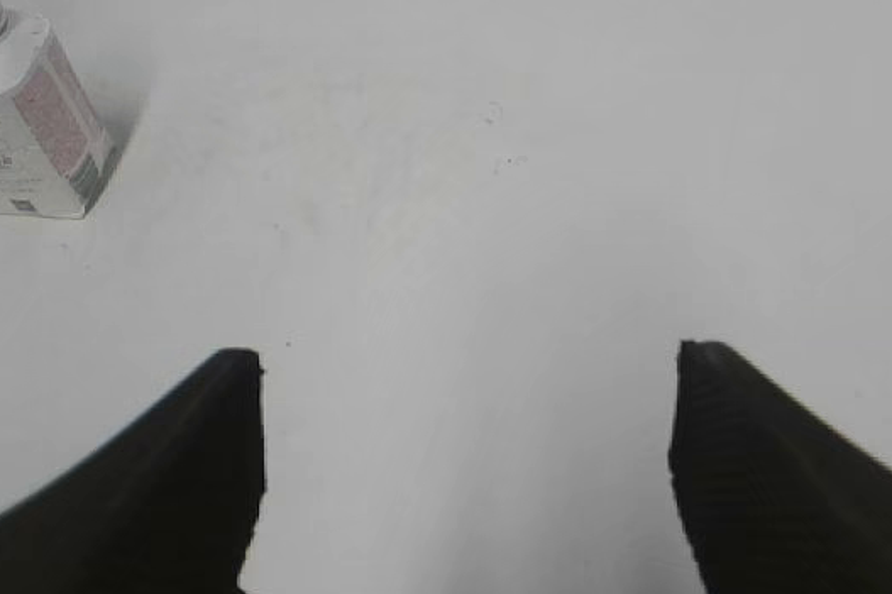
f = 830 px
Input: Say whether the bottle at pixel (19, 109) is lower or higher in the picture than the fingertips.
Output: Higher
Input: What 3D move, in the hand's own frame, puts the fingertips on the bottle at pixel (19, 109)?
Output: Left 7.8 in, then down 1.3 in, then forward 10.7 in
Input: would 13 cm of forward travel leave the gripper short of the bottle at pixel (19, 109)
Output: Yes
